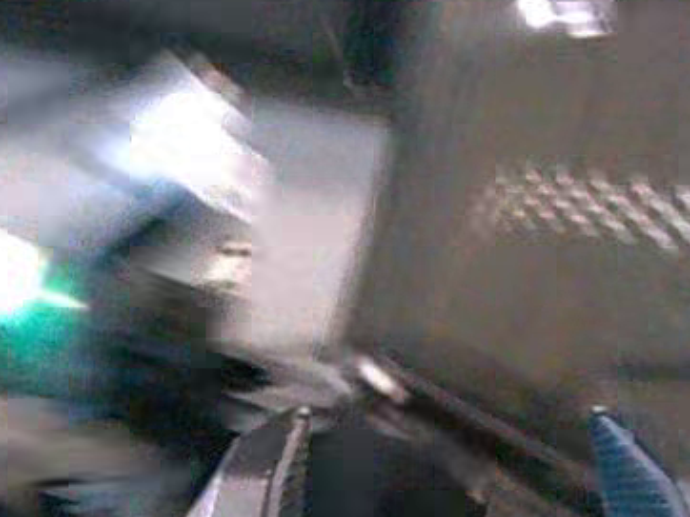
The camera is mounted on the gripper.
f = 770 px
The depth at the spot at pixel (353, 315) is 0.543 meters.
The spot at pixel (641, 233) is at a depth of 0.390 meters.
The depth at the spot at pixel (689, 134) is 0.376 meters.
Of the spot at pixel (502, 395) and the spot at pixel (73, 361), the more distant from the viewpoint is the spot at pixel (502, 395).
From the viewpoint of this photo, the spot at pixel (483, 271) is 0.466 meters away.
The image puts the spot at pixel (559, 123) at a depth of 0.435 meters.
The segment joining the spot at pixel (559, 123) and the spot at pixel (483, 271) has a length of 0.096 meters.
